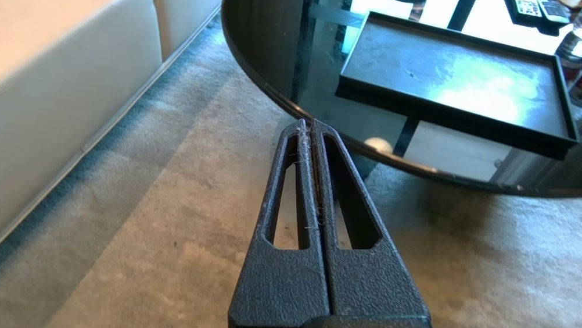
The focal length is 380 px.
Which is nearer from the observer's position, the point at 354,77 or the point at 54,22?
the point at 354,77

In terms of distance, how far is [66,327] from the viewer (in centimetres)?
73.0

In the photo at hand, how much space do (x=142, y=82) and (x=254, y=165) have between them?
1.219 ft

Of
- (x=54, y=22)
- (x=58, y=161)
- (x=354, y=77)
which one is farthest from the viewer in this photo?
(x=58, y=161)

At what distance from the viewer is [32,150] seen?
0.69m

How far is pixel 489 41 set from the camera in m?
0.71

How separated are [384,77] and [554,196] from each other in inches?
11.37

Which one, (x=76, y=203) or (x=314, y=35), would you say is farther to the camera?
(x=76, y=203)

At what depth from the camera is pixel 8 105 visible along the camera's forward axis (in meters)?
0.61

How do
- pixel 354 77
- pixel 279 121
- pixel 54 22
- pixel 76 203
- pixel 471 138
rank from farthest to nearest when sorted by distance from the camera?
pixel 279 121 > pixel 76 203 > pixel 54 22 > pixel 354 77 > pixel 471 138

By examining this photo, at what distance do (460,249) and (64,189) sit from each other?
98.3 centimetres

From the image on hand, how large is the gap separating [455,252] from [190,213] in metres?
0.64

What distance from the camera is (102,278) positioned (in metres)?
0.80

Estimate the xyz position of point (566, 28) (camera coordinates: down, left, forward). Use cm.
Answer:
(-28.4, -57.3, 80.7)

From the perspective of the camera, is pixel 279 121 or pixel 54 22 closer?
pixel 54 22

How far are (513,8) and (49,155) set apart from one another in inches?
40.83

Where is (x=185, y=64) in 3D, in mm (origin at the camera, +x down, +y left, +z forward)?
(-346, 371, 1312)

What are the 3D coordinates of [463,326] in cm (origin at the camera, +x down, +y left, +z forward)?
(33.8, -35.9, 81.5)

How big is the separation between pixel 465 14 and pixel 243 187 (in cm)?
65.1

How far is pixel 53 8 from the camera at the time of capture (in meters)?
0.71

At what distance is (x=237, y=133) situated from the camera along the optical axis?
111.9cm

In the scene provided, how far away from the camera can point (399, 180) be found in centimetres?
105.3

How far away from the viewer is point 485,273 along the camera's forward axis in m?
0.90
